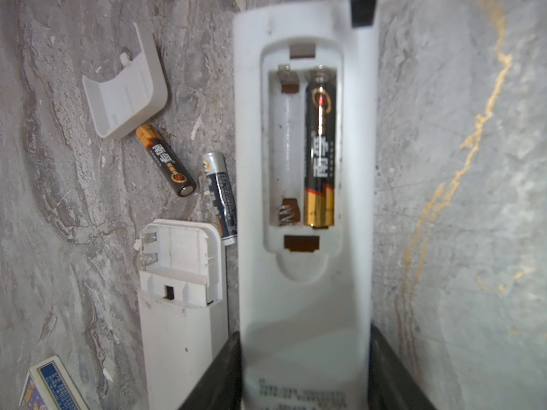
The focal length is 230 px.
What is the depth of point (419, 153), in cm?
8.2
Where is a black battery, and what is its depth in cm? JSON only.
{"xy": [213, 158], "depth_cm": 10.9}
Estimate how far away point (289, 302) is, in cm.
7.9
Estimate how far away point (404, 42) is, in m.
0.08
